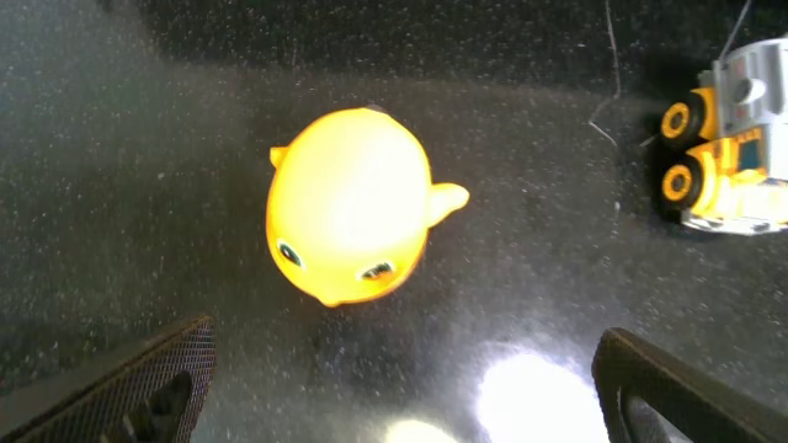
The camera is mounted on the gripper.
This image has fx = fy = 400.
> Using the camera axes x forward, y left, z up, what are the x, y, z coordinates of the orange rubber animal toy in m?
(0.123, 0.008, 0.006)
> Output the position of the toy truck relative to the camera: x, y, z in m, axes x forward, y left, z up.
(0.228, -0.195, 0.054)
